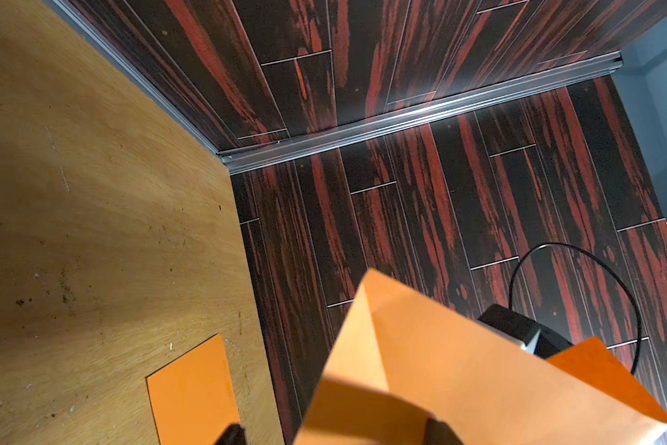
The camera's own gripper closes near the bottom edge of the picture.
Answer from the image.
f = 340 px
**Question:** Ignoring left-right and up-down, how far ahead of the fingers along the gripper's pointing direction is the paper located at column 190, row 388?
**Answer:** 22.1 cm.

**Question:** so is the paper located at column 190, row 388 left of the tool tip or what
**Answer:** Yes.

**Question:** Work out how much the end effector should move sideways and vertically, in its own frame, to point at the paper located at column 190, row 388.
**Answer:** 16.5 cm left / 22.9 cm down.

